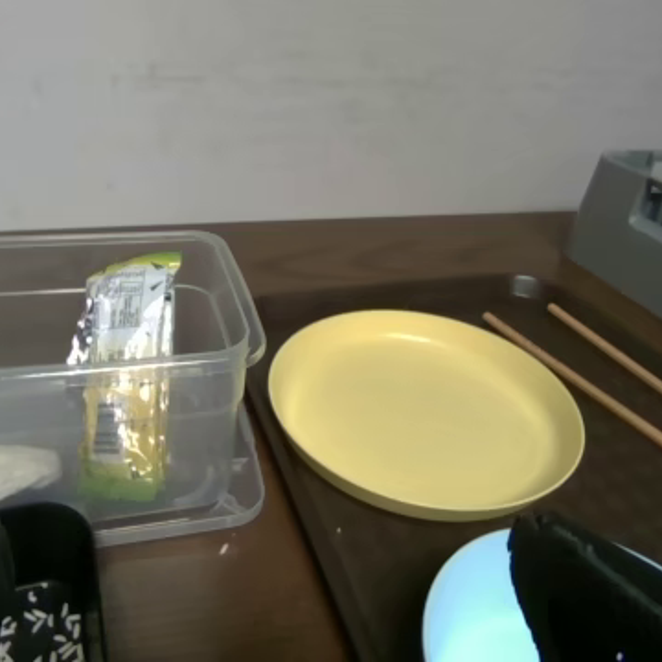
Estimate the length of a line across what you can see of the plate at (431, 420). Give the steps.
True size ≈ 17.9 cm
Opposite edges: (270, 370), (579, 462)
Apparent size = √((579 - 270)² + (462 - 370)²) = 322 px
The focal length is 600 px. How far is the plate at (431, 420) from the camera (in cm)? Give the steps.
Depth = focal length · true size / apparent size = 600 · 17.9 / 322 = 33.4 cm
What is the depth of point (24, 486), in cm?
26.2
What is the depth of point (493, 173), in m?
0.65
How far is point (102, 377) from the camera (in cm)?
24.0
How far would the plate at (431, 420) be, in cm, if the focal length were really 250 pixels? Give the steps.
Depth = focal length · true size / apparent size = 250 · 17.9 / 322 = 13.9 cm
